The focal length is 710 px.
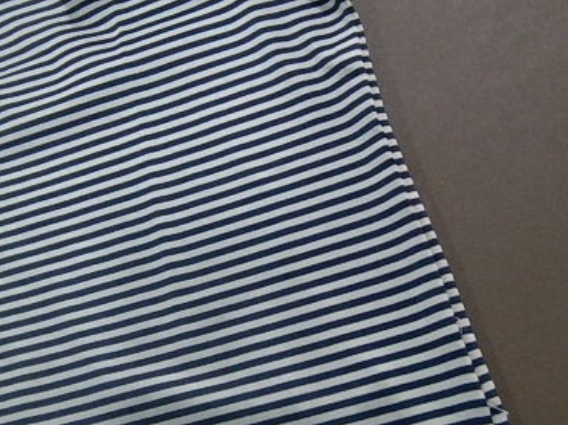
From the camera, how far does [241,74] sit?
33.3 centimetres

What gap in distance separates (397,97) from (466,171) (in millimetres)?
46

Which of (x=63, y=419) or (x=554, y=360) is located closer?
(x=554, y=360)

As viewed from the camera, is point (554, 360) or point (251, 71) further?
point (251, 71)

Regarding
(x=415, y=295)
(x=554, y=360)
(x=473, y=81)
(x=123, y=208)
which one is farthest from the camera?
(x=123, y=208)

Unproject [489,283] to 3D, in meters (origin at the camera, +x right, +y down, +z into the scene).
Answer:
(0.081, 0.028, 0.274)

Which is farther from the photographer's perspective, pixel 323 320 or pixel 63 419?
pixel 63 419

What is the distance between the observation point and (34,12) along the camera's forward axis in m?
0.38

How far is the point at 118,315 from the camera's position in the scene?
0.32 metres

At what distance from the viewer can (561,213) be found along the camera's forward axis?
273 mm

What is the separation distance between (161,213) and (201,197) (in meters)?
0.02

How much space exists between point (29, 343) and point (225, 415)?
0.10 meters

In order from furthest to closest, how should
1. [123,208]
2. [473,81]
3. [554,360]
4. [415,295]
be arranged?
[123,208]
[473,81]
[415,295]
[554,360]

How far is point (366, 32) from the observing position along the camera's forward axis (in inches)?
12.64

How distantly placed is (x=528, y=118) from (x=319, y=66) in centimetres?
9.6

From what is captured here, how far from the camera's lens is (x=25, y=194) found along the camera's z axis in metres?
0.35

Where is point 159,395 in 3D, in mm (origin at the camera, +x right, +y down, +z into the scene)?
(-51, 76, 297)

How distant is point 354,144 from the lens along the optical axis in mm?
307

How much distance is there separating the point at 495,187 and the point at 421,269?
46mm

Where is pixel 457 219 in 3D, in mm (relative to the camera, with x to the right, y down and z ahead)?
(71, 3, 285)

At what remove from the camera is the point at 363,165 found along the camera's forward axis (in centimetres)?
30.3

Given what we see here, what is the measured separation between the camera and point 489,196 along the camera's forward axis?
28.4 centimetres

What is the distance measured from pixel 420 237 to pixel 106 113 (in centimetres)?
16.2
